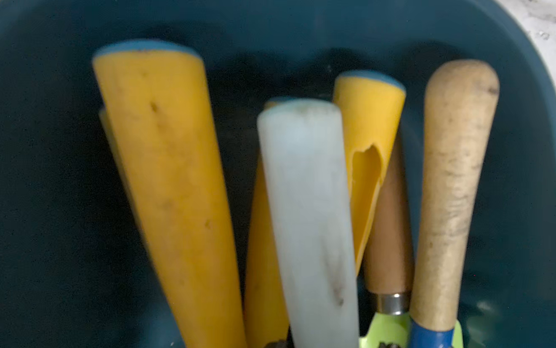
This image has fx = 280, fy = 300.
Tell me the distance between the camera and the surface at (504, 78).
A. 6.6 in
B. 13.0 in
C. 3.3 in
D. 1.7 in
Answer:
C
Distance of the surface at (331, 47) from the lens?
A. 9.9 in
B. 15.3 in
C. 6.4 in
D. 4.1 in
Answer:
D
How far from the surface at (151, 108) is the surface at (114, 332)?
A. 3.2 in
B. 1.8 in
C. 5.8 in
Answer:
A
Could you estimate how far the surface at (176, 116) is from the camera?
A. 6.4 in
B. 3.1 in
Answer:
B
